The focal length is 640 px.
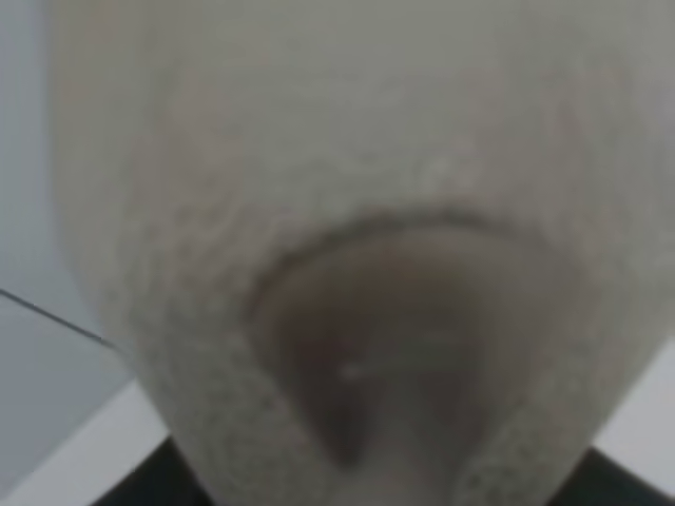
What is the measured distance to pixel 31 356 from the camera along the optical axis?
1.123 feet

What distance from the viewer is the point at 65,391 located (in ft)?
1.14

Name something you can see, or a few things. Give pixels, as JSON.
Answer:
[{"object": "beverage", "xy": [369, 348]}]

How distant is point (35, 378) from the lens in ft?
1.15

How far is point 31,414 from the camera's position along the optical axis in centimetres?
35.4
